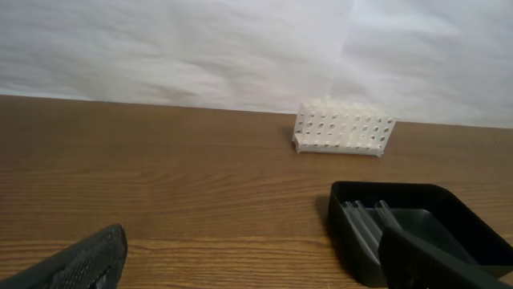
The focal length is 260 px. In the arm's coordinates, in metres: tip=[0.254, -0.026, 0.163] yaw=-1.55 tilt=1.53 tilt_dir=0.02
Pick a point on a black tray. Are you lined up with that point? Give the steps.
Black tray: pixel (430, 212)
Spot straight below the gripper: below the picture
Offset right in the picture ≈ 0.279 m
Offset up in the picture ≈ 0.227 m
Picture right, in the arm's axes = (cos(yaw), sin(yaw)) = (cos(-1.55), sin(-1.55)) = (0.021, -1.000)
Picture up, in the arm's axes = (-sin(yaw), cos(yaw)) = (1.000, 0.021)
Move = offset right × picture right + offset up × picture up = 0.279 × (0.021, -1.000) + 0.227 × (1.000, 0.021) = (0.233, -0.274) m
New position = tip + move = (0.254, -0.026) + (0.233, -0.274) = (0.487, -0.300) m
Distance to move = √(0.233² + (-0.274)²) = 0.360 m
Lined up (within 0.02 m)? 0.360 ≥ 0.02, so no
